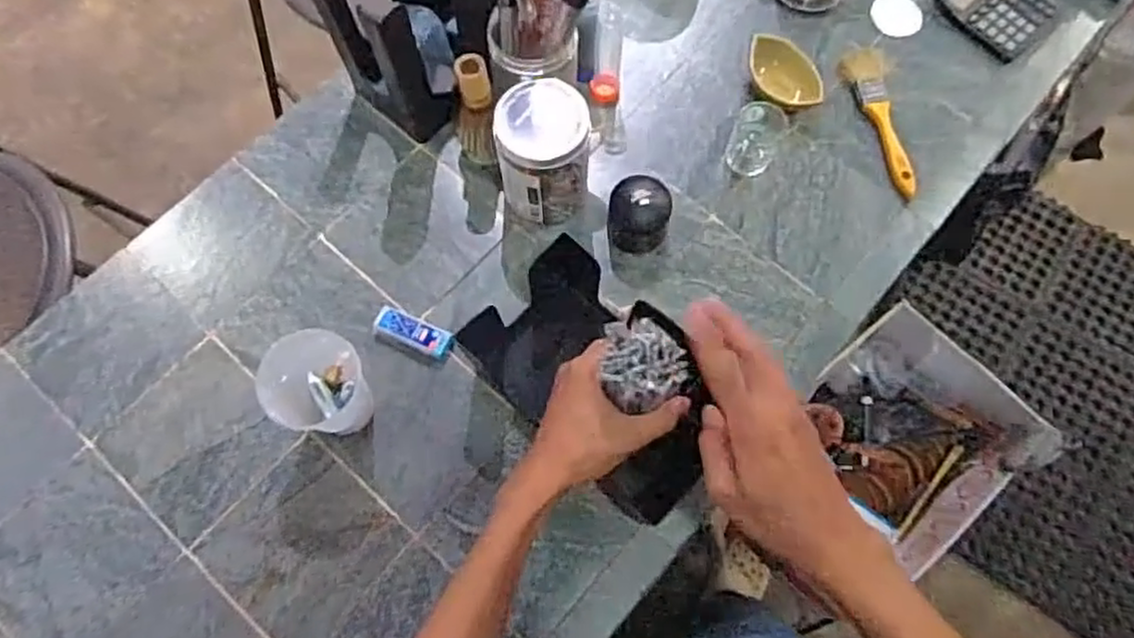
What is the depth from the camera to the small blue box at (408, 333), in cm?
72.8
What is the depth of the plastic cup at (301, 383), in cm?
68.3
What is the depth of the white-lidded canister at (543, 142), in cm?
73.6
